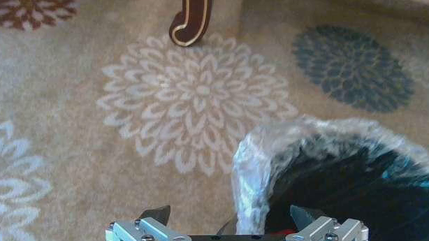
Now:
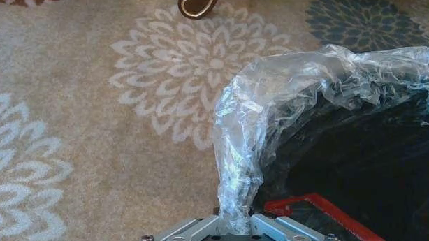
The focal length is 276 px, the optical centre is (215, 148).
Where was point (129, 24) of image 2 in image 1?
[121, 50]
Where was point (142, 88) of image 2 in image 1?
[129, 111]
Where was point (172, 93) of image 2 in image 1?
[158, 116]
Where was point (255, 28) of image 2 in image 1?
[242, 57]
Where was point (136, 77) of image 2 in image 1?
[123, 100]
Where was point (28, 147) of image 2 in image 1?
[10, 165]
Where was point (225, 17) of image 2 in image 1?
[214, 46]
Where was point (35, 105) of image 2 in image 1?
[21, 124]
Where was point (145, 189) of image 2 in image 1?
[123, 210]
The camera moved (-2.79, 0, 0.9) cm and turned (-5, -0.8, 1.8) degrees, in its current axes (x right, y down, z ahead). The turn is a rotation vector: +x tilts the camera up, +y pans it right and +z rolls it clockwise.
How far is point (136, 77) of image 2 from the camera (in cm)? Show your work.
Same point in image 1: (123, 100)
Lens distortion: small
Corrected for the turn = (123, 100) rotated by (5, 0.8, -1.8) degrees = (124, 78)
Disparity in x = 124 - 136 = -12 px
Pixels from centre = 124 - 215 = -91 px
Depth = (focal length * move right - pixels from centre * move ahead) / disparity = (276 * (-2.79) - (-91) * 0.9) / (-12) = (-770.04 - (-81.9)) / (-12) = -688.14 / (-12) = 57.3 cm
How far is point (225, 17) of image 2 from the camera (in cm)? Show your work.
Same point in image 1: (214, 46)
Lens distortion: small
Corrected for the turn = (214, 46) rotated by (5, 0.8, -1.8) degrees = (214, 18)
Disparity in x = 214 - 225 = -11 px
Pixels from centre = 214 - 215 = -1 px
Depth = (focal length * move right - pixels from centre * move ahead) / disparity = (276 * (-2.79) - (-1) * 0.9) / (-11) = (-770.04 - (-0.9)) / (-11) = -769.14 / (-11) = 69.9 cm
